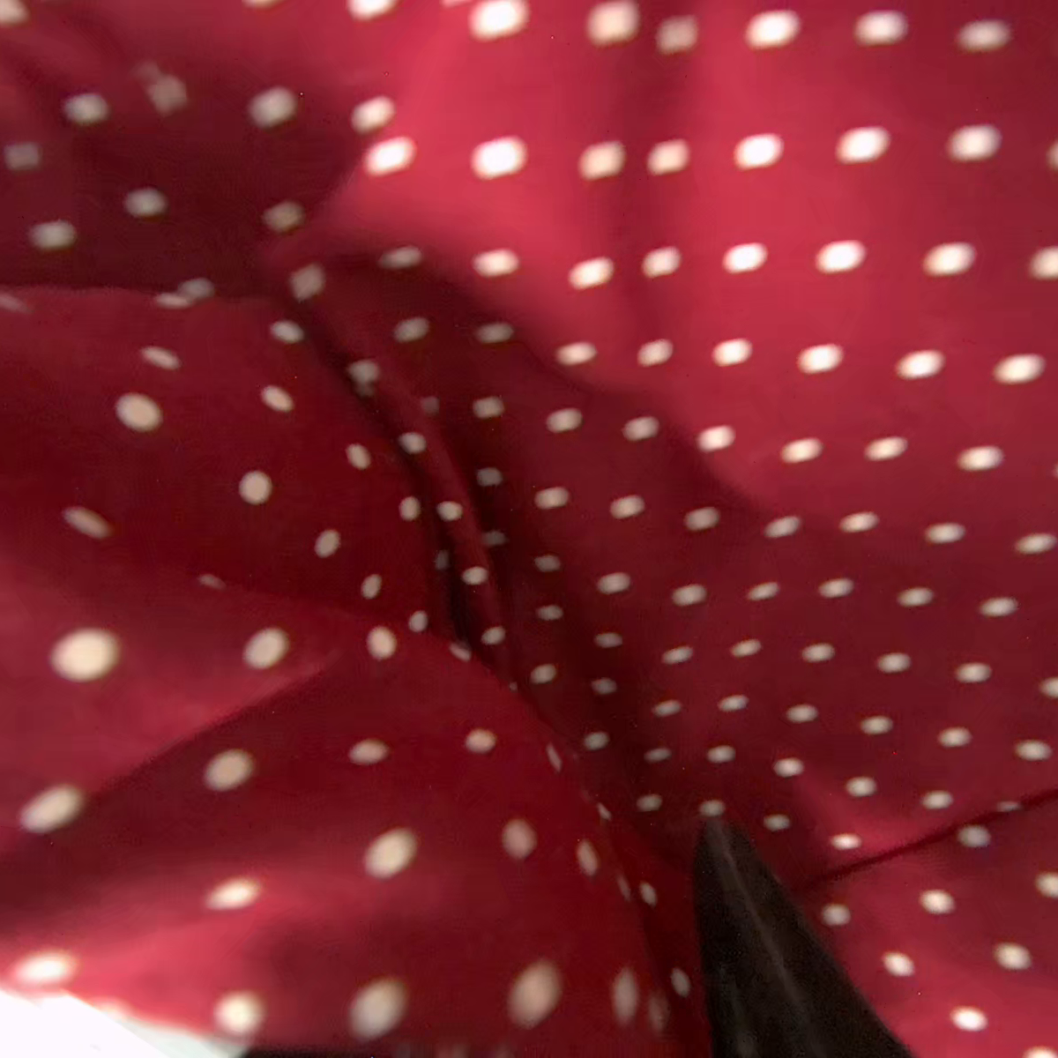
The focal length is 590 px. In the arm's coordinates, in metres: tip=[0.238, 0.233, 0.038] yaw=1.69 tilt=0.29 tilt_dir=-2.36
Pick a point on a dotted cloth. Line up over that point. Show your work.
Dotted cloth: pixel (805, 523)
Spot straight below the gripper: (619, 736)
Offset right in the image ≈ 0.034 m
Offset up in the image ≈ 0.046 m
Image right, in the arm's axes = (cos(yaw), sin(yaw)) = (cos(1.69), sin(1.69)) = (-0.119, 0.993)
Image up, in the arm's axes = (-sin(yaw), cos(yaw)) = (-0.993, -0.119)
Move = offset right × image right + offset up × image up = 0.034 × (-0.119, 0.993) + 0.046 × (-0.993, -0.119) = (-0.050, 0.028) m
Goal = tip + move = (0.238, 0.233) + (-0.050, 0.028) = (0.188, 0.261) m
Distance to move = √((-0.050)² + 0.028²) = 0.057 m
Lined up before moving (within 0.02 m)? 0.057 ≥ 0.02, so no
